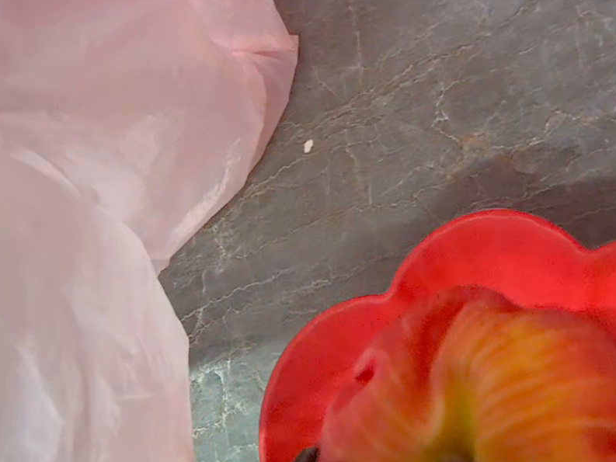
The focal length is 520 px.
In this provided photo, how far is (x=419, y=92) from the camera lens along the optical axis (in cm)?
29.1

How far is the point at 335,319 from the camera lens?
24.0 cm

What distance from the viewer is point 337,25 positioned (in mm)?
322

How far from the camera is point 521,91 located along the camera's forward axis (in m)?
0.262

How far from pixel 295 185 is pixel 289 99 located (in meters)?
0.051

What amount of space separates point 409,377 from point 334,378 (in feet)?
0.545

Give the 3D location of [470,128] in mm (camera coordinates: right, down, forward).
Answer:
(88, -52, 273)

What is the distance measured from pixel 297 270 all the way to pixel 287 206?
3.5 cm

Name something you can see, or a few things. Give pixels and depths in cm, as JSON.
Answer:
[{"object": "red-and-yellow apple", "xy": [512, 368], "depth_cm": 7.9}]

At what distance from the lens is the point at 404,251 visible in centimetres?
28.1

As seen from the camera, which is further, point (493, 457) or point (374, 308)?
point (374, 308)

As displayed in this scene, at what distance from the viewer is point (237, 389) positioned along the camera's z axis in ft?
1.027

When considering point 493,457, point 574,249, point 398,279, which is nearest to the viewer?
point 493,457

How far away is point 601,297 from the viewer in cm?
20.3

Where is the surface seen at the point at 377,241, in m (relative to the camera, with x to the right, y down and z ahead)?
(0.039, 0.005, 0.289)

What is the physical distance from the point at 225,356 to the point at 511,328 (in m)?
0.252

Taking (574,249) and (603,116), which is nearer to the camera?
(574,249)

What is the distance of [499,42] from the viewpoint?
0.272m
